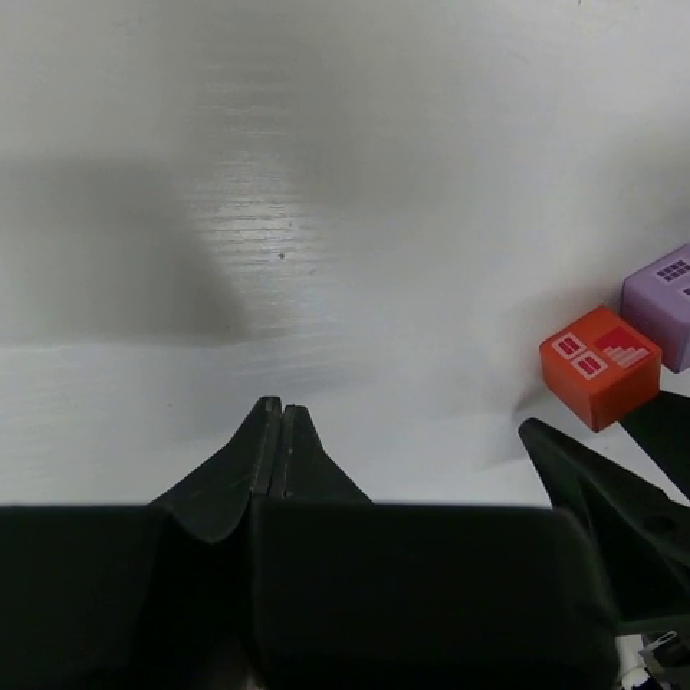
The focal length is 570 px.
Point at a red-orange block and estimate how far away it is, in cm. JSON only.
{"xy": [603, 367], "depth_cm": 20.2}
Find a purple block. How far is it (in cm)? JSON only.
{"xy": [689, 302], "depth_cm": 19.5}
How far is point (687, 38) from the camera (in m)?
0.151
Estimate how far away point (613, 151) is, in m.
0.167
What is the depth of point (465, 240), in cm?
16.6
